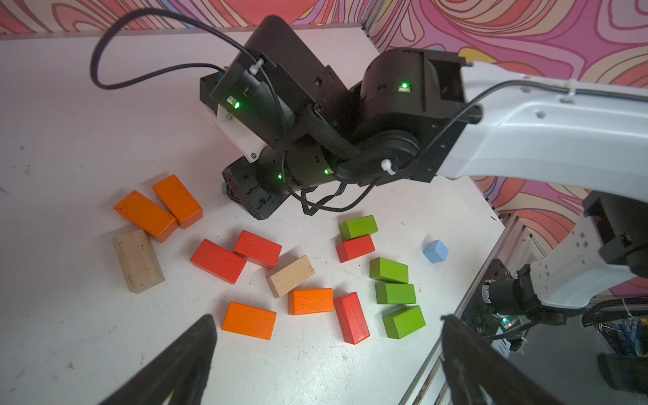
The point at (519, 357) lies at roughly 45.9 cm from the camera.
The point at (188, 250) lies at roughly 29.9 cm from the camera.
The point at (541, 64) lies at roughly 50.8 cm from the camera.
